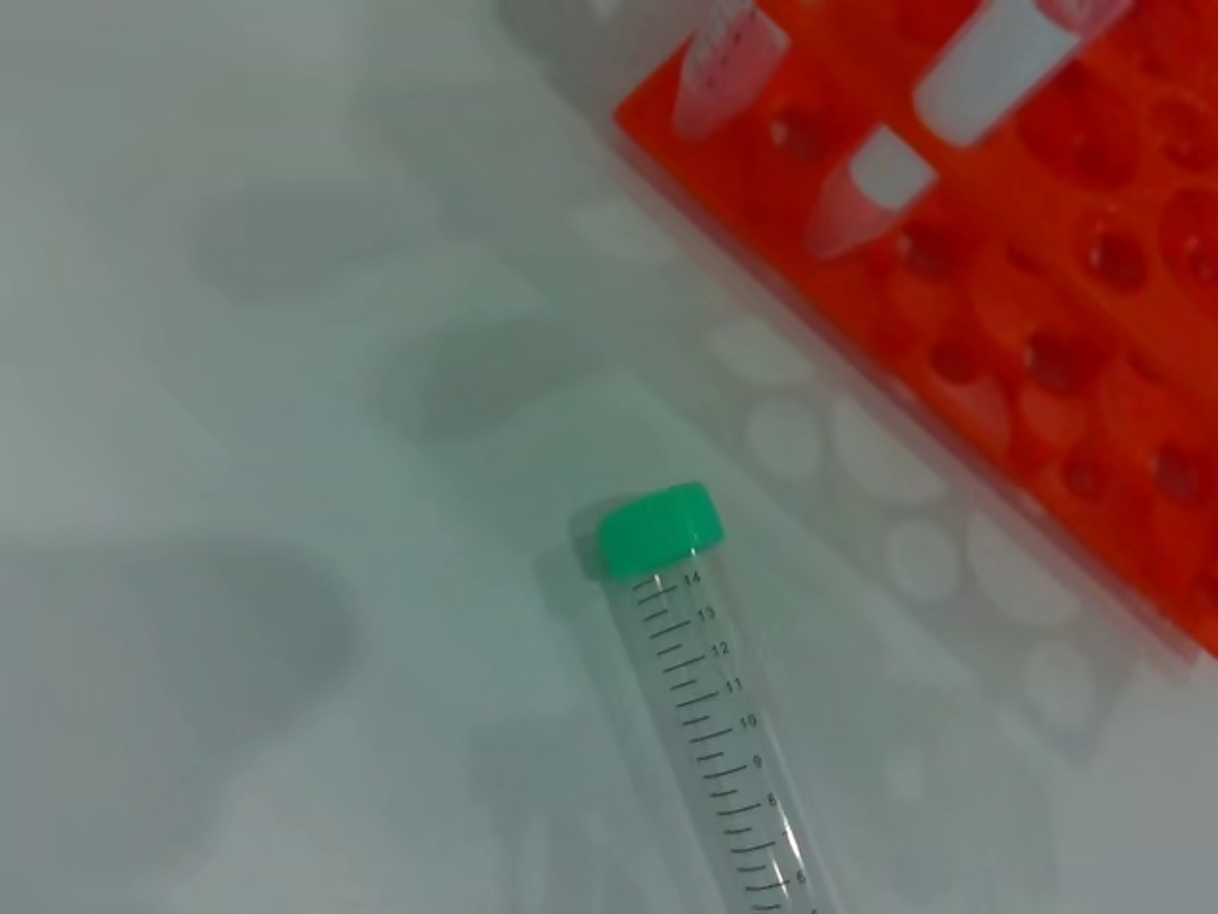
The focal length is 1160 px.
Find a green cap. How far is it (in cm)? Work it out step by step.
Pixel: (649, 534)
Opposite edges: (602, 553), (715, 507)
Apparent size = sqrt((715 - 602)^2 + (553 - 507)^2) = 122 px
Real size: about 2.1 cm
Distance = focal length * real size / apparent size = 1160 * 2.1 / 122 = 20.0 cm
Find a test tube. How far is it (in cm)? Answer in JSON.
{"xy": [678, 614], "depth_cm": 19.8}
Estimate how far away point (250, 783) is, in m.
0.176
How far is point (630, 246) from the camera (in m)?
0.230
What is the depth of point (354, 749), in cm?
18.3
